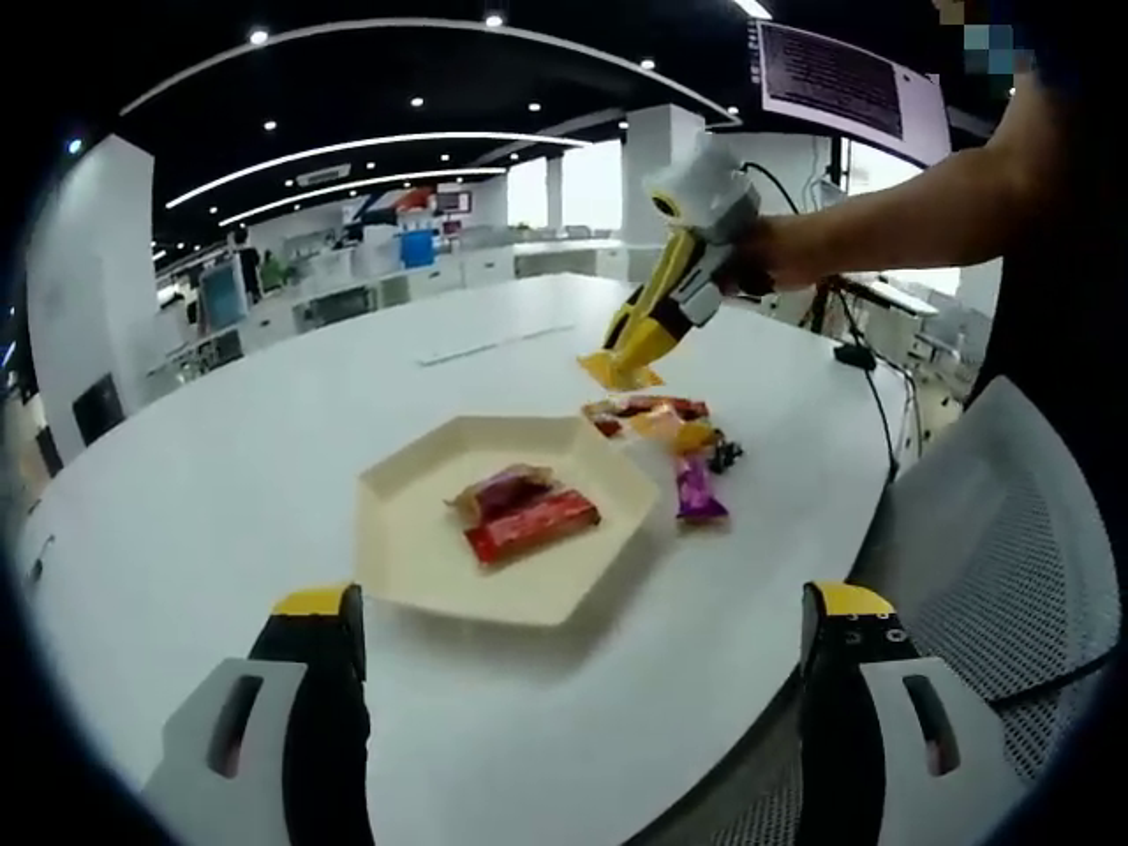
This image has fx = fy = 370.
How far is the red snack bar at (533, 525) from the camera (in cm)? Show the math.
Actual size ≈ 8.4 cm
Edge pixels: (474, 552), (589, 501)
Size in pixels = √((589 − 474)² + (552 − 501)²) = 126 px
Depth = focal length × actual size ÷ size in pixels = 370 × 8.4 ÷ 126 = 24.7 cm
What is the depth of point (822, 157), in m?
2.876
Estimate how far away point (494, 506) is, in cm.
24.4
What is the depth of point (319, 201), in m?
4.669
